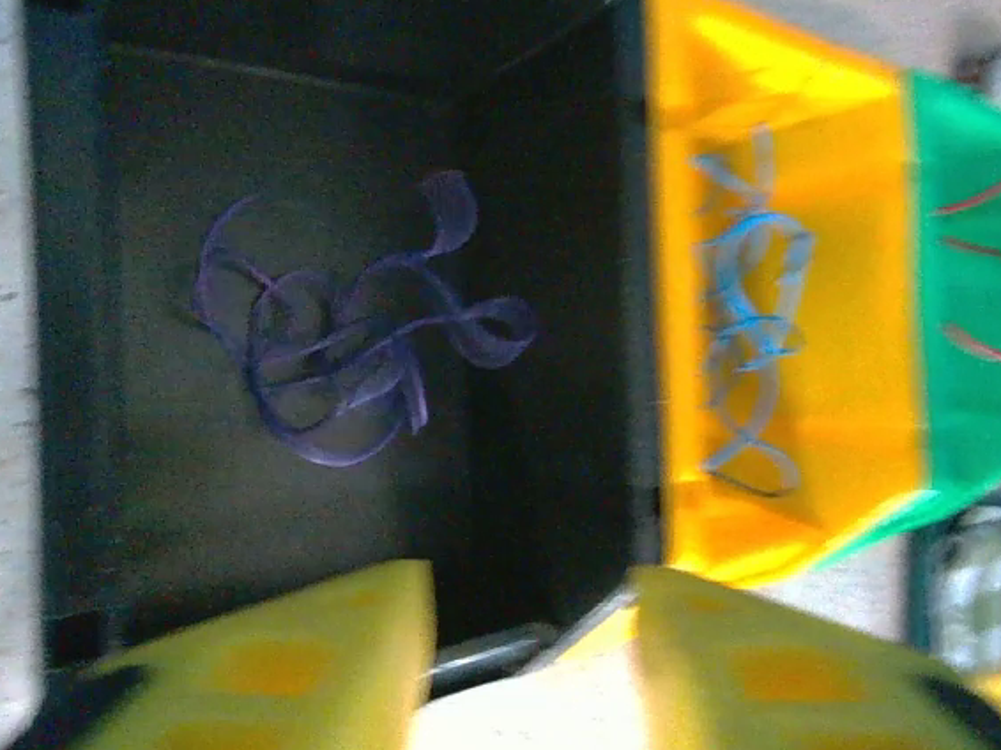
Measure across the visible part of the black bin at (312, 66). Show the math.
Physical size ≈ 11.4 cm
Edge pixels: (39, 295), (648, 276)
Apparent size = √((648 - 39)² + (295 - 276)²) = 609 px
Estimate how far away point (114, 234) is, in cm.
16.2
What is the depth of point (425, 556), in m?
0.21
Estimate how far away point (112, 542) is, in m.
0.10
